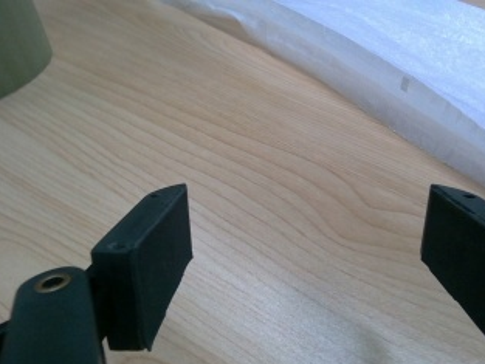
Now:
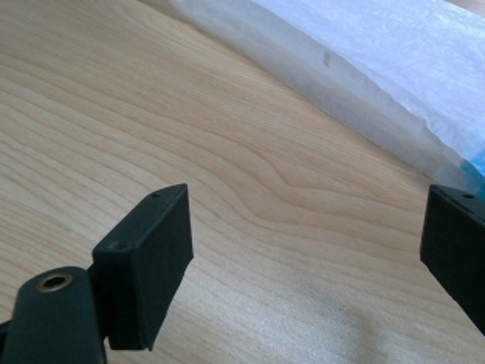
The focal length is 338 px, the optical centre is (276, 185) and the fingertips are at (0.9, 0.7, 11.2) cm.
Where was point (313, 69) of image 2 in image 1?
[389, 93]
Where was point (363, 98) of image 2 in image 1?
[442, 123]
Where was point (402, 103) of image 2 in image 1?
out of view
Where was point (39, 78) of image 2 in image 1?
[132, 99]
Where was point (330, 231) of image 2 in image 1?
[414, 255]
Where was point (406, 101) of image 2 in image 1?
out of view
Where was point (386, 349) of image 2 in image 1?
out of view
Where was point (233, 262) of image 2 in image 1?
[320, 280]
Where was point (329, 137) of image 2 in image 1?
[405, 160]
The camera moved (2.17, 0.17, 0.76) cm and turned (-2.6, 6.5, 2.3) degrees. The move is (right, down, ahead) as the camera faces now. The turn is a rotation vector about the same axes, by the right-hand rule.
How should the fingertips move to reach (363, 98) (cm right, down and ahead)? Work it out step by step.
Same point in image 1: (442, 123)
Lens distortion: small
Corrected for the turn = (442, 123) rotated by (2.6, -6.5, -2.3) degrees = (395, 105)
Parallax in x = 395 − 363 = 32 px
Pixels from centre = 395 − 276 = 119 px
Depth = (focal length × move right − pixels from centre × move ahead) ÷ parallax = (338 × 2.17 − 119 × 0.76) ÷ 32 = (733.46 − 90.44) ÷ 32 = 643.02 ÷ 32 = 20.1 cm
Right of the camera = (x − centre x) × depth ÷ focal length = (363 − 276) × 20.1 ÷ 338 = 5.2 cm
Down from the camera = (y − centre y) × depth ÷ focal length = (98 − 185) × 20.1 ÷ 338 = -5.2 cm
From the fingertips = (right, down, depth) − fingertips = (5.2, -5.2, 20.1) − (0.9, 0.7, 11.2) = (4.3, -5.9, 8.9) cm
Would closing now pinch that exact spot? no
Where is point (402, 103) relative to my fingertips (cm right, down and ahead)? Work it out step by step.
Same point in image 1: out of view, so can't triangulate
Depth by eye ≈ 18.1 cm
Right of the camera = (x − centre x) × depth ÷ focal length = (402 − 276) × 18.1 ÷ 338 = 6.7 cm
Down from the camera = (y − centre y) × depth ÷ focal length = (103 − 185) × 18.1 ÷ 338 = -4.4 cm
From the fingertips = (right, down, depth) − fingertips = (6.7, -4.4, 18.1) − (0.9, 0.7, 11.2) = (5.8, -5.1, 6.9) cm
Would closing now pinch that exact spot? no
